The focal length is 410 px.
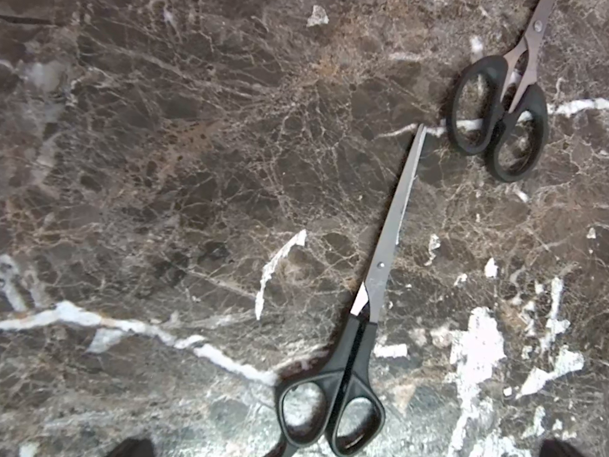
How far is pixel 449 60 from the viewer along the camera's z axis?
0.201 metres

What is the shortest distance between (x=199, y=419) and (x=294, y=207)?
0.094 m

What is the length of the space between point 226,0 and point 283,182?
0.244ft

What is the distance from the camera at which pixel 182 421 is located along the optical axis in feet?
0.596

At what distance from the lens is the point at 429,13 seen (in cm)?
19.8

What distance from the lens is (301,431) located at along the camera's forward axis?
7.59 inches

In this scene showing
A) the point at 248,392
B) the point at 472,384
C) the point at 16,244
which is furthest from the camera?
the point at 472,384

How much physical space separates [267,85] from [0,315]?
5.20 inches

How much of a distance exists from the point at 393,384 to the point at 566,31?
202 millimetres

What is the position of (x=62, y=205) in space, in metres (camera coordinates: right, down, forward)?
(-0.091, -0.008, 0.168)

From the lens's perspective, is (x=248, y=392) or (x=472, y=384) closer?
(x=248, y=392)

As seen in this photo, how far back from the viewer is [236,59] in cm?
17.9

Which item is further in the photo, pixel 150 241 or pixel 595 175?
pixel 595 175

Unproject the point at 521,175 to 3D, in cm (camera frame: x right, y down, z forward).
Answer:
(11.3, -2.6, 20.5)

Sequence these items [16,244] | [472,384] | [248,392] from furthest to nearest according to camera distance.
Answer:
[472,384], [248,392], [16,244]

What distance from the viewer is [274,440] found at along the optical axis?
0.191 metres

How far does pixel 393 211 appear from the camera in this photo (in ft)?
0.637

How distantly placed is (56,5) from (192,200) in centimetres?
8.3

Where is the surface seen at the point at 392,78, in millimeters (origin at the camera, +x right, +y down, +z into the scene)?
(43, -67, 195)

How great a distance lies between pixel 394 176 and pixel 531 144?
84 mm

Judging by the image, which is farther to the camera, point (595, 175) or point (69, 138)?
point (595, 175)

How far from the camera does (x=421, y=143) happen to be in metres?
0.200

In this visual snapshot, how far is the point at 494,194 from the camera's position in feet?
0.690
